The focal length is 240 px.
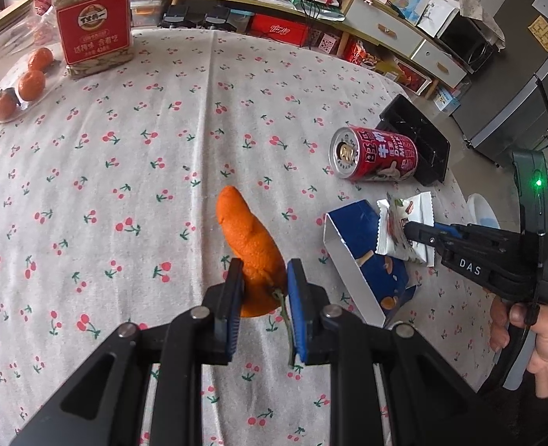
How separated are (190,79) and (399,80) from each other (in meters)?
1.462

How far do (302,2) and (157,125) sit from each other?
99.3 centimetres

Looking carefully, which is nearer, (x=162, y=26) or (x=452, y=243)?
(x=452, y=243)

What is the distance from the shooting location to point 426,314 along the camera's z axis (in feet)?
0.648

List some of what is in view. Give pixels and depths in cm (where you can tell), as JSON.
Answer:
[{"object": "red label", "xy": [92, 17]}, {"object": "cherry-print cloth", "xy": [126, 163], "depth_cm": 16.1}]

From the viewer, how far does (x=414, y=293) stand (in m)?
0.202

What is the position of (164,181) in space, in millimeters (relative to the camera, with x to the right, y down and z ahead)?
(-82, -30, 166)

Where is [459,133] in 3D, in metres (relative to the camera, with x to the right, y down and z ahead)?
(1.358, -0.613, 1.270)

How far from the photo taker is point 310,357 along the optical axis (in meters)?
0.067

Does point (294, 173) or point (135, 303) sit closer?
point (135, 303)

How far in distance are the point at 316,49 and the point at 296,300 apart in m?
1.318

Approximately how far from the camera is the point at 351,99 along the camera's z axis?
0.295m

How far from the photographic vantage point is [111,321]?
0.389ft

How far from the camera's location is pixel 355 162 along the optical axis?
19.9 cm

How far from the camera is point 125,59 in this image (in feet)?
0.641

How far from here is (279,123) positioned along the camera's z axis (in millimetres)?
231

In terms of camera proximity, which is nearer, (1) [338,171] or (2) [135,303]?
(2) [135,303]

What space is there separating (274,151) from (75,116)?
20.5cm
